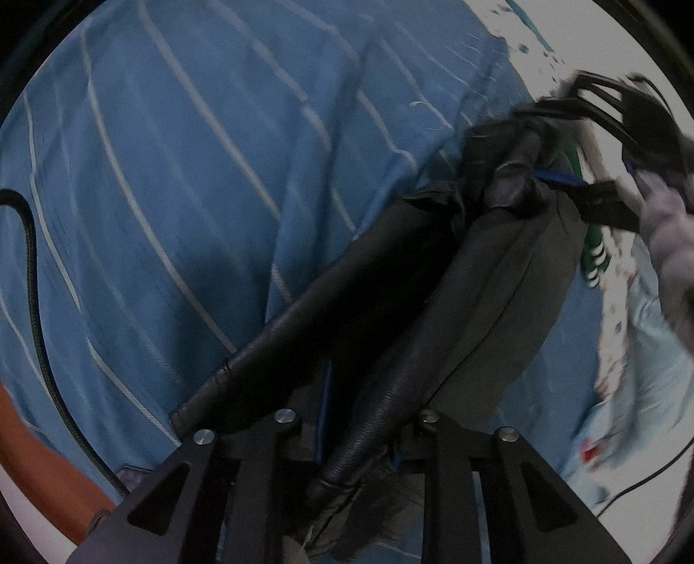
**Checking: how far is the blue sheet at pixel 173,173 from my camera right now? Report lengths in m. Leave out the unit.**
0.096

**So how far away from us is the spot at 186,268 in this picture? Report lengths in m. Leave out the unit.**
0.104

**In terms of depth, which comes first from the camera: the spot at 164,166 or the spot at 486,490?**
spot at 486,490

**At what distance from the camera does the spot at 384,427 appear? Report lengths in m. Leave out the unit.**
0.078

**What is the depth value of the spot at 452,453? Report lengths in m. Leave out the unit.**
0.062

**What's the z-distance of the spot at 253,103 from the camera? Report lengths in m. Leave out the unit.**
0.106

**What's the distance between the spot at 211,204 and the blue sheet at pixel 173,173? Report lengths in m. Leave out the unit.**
0.027

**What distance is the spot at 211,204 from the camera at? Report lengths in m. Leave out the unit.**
0.105

